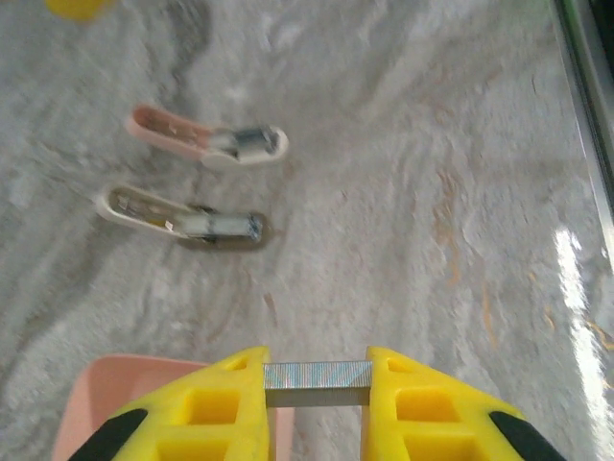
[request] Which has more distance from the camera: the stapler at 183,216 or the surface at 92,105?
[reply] I'd go with the surface at 92,105.
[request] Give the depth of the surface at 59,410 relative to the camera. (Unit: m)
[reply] Looks like 0.268 m.
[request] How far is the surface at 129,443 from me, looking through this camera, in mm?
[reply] About 54 mm.
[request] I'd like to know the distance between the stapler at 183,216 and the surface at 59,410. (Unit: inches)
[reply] The distance is about 6.6 in.
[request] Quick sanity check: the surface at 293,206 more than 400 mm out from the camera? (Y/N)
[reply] N
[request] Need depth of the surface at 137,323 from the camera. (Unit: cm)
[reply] 27.4 cm, roughly.
